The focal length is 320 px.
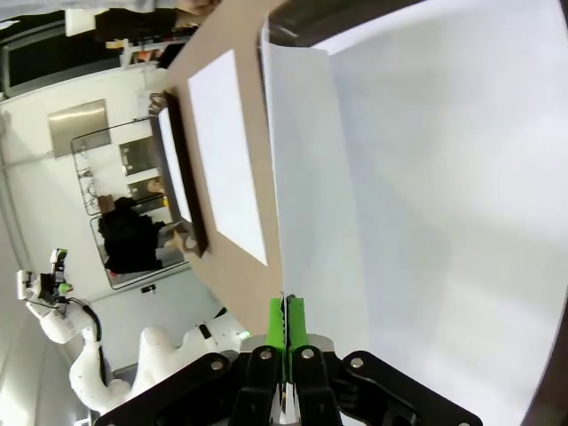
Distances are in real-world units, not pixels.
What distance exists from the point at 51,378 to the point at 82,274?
1580 mm

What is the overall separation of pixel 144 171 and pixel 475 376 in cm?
442.1

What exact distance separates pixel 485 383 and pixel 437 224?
121 mm

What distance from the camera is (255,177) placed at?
0.404 m

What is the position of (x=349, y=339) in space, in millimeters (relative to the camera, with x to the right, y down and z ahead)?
(51, 95, 244)

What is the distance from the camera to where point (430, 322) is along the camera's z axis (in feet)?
0.686

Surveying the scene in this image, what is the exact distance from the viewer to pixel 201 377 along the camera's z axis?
0.298 ft

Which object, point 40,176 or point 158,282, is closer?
point 40,176

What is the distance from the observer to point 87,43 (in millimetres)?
3231

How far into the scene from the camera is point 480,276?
0.538 ft

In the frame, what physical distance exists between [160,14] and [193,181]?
6.881 ft

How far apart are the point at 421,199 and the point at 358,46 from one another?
0.359 ft

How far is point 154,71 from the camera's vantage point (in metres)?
3.711

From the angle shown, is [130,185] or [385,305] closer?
[385,305]

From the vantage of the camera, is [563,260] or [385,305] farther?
[385,305]

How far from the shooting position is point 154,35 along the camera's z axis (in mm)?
2110

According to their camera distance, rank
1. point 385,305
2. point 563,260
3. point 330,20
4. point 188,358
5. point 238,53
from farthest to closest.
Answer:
point 188,358
point 238,53
point 385,305
point 330,20
point 563,260

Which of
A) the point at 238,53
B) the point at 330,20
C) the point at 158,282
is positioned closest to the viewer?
the point at 330,20

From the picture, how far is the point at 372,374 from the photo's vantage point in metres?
0.090

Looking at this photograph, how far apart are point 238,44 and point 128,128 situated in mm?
4051

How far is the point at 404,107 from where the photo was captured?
0.179 metres

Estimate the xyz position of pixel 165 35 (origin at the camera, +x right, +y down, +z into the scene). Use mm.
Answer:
(-1147, -1770, 2534)

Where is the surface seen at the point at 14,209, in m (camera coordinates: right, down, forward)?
(-3.657, -0.159, 3.195)
